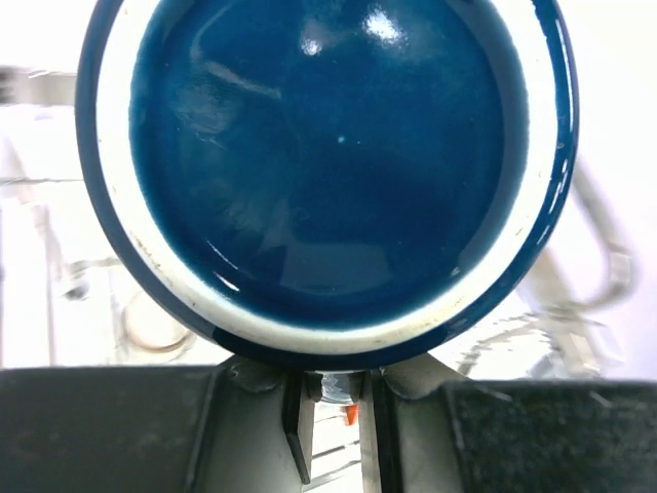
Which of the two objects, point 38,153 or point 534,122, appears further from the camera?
point 38,153

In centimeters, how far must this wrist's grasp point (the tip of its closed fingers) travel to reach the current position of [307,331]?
8.2

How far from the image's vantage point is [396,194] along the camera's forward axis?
0.069m

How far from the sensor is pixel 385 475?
62 millimetres

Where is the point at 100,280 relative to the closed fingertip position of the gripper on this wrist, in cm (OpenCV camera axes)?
(-31.0, 2.5, 37.6)

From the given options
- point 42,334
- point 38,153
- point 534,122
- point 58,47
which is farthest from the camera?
point 38,153

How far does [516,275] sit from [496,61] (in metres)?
0.035

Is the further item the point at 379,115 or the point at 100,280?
the point at 100,280

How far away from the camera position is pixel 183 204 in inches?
2.63

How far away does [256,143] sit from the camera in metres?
0.069

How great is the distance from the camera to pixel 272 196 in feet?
0.228

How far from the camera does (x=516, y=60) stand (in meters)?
0.061

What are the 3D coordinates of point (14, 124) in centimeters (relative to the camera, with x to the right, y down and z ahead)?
(-45.9, -17.6, 57.1)

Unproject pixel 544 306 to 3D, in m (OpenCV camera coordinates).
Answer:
(0.172, 0.048, 0.325)

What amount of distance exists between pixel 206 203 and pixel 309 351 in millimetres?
31

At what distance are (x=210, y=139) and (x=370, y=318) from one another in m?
0.041

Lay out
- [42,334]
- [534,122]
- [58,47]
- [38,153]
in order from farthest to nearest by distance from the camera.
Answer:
[38,153] > [58,47] > [42,334] > [534,122]

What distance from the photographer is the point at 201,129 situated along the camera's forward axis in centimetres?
6.7

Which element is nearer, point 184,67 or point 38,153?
point 184,67

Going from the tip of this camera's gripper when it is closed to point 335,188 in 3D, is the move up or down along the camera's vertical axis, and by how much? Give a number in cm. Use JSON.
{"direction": "up", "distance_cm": 2.9}

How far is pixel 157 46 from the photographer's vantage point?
62mm

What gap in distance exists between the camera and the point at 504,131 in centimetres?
6.5

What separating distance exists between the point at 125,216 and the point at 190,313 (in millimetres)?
19

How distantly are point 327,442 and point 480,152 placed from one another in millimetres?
555

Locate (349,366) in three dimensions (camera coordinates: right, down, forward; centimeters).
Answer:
(0.3, 2.1, 7.1)

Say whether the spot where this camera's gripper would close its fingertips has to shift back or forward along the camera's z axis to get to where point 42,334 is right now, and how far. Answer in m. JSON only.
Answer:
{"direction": "forward", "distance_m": 0.328}

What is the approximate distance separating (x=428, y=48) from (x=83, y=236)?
0.596 metres
